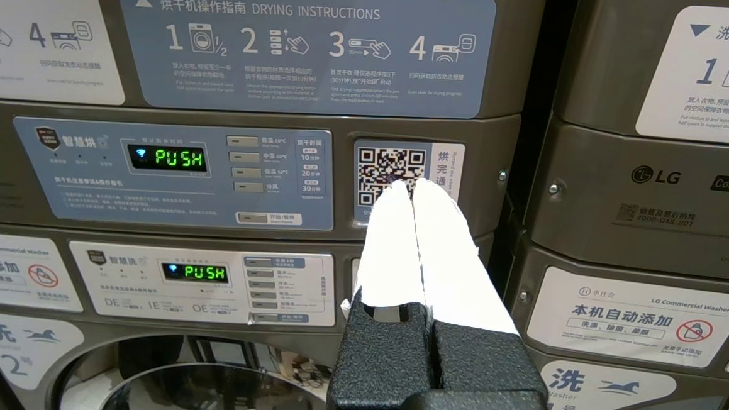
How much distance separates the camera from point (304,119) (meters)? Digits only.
0.35
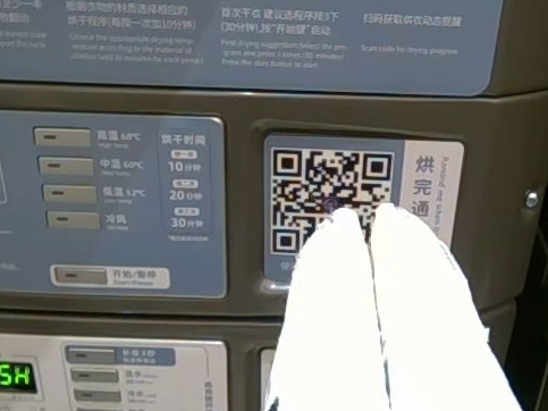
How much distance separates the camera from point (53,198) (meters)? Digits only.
0.38
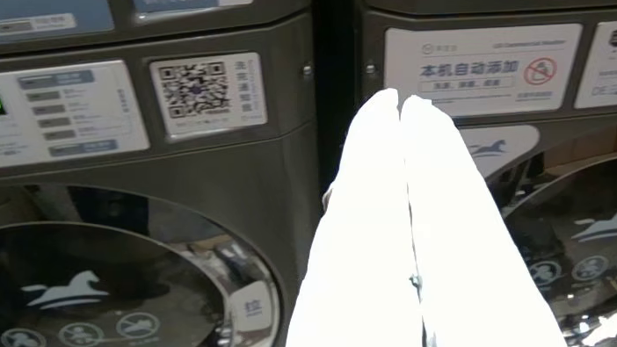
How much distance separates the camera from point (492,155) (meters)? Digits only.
0.65
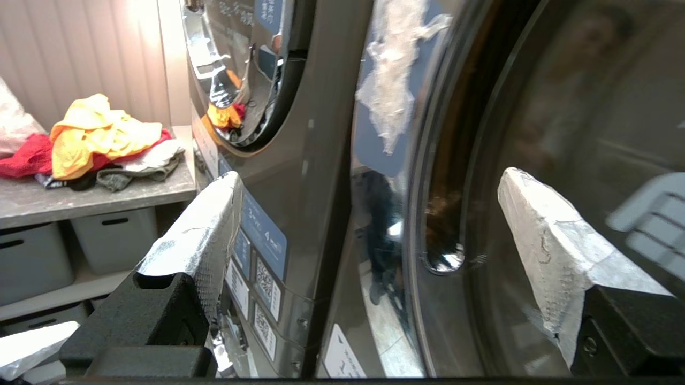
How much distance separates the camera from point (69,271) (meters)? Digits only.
1.25
